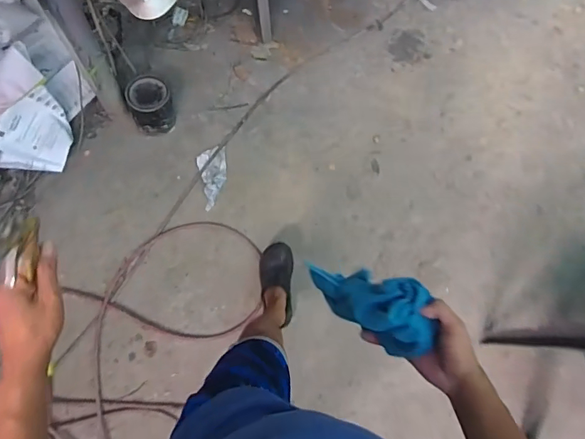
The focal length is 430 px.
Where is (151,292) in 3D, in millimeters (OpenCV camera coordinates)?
(-490, 240, 1473)

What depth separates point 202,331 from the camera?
1.47 m

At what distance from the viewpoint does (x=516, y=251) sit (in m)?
1.57

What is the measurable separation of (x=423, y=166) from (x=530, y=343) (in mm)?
661

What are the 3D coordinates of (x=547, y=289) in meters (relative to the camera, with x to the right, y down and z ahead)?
(0.834, 0.216, 1.536)

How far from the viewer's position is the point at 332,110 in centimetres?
166.2

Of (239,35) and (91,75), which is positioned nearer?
(91,75)

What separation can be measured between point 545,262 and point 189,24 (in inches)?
66.43

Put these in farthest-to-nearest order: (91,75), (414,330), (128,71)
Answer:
(128,71) > (91,75) > (414,330)

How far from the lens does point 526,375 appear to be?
4.837 ft

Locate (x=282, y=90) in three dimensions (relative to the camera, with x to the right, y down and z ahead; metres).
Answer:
(-0.048, -0.544, 1.726)

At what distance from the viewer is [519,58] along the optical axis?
5.974ft

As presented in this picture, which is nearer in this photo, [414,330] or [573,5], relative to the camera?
[414,330]

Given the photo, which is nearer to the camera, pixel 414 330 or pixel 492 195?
pixel 414 330

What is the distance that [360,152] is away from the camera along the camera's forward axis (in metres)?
1.65

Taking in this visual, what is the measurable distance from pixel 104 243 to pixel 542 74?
1.87m

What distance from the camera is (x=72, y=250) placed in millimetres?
1526

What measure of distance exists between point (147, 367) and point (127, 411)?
136 millimetres

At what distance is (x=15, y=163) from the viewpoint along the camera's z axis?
1533mm

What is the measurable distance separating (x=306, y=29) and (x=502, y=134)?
3.095ft

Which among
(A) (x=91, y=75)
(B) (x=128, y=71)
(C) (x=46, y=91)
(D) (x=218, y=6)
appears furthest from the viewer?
(D) (x=218, y=6)

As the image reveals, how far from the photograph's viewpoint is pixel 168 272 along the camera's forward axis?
4.917ft

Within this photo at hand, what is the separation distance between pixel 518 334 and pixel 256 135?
41.94 inches
